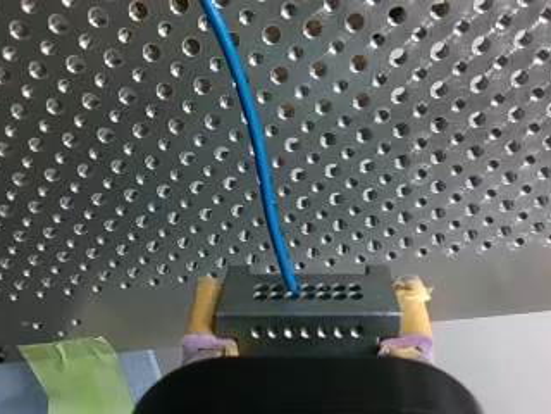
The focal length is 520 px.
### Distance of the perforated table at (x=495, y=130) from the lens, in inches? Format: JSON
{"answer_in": 11.1}

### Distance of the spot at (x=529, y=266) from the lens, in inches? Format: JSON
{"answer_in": 13.1}

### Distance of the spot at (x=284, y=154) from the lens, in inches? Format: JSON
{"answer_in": 11.4}

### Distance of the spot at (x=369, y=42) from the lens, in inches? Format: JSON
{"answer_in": 9.9}

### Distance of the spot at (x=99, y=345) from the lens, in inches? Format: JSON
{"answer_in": 15.5}

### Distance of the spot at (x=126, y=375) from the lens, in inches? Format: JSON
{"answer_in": 16.9}

